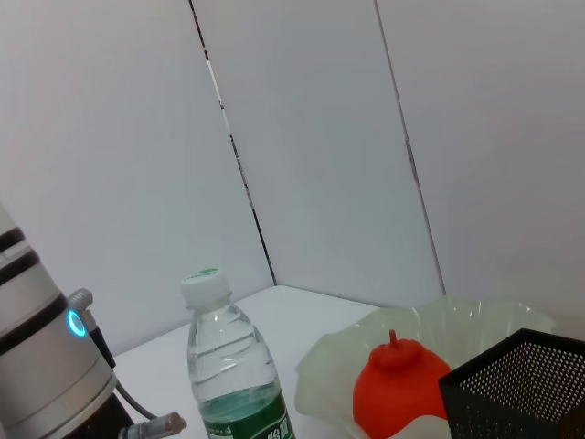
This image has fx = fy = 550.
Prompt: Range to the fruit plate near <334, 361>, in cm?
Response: It's 50.6 cm away.

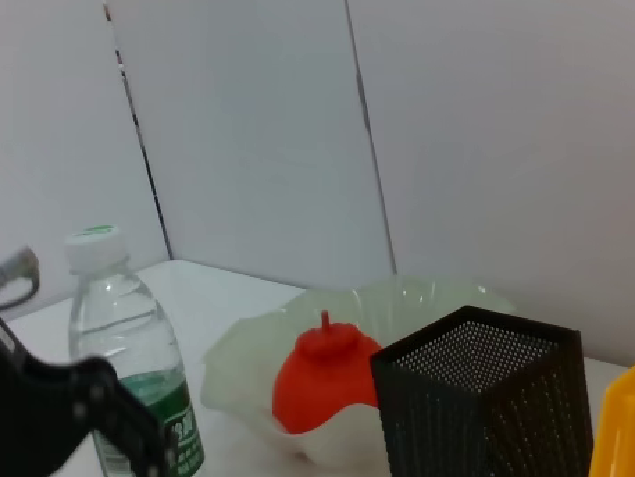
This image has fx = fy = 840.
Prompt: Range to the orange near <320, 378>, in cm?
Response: It's 53.0 cm away.

